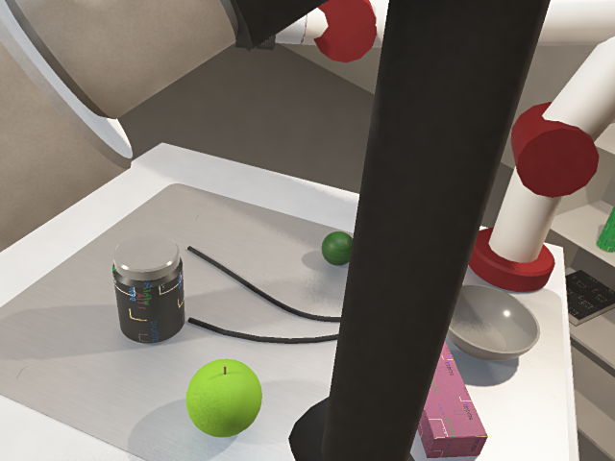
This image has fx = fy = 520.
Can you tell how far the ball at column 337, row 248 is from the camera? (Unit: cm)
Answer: 70.2
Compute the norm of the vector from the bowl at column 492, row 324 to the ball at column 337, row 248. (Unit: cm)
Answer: 21.7
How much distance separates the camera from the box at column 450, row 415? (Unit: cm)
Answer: 49.9
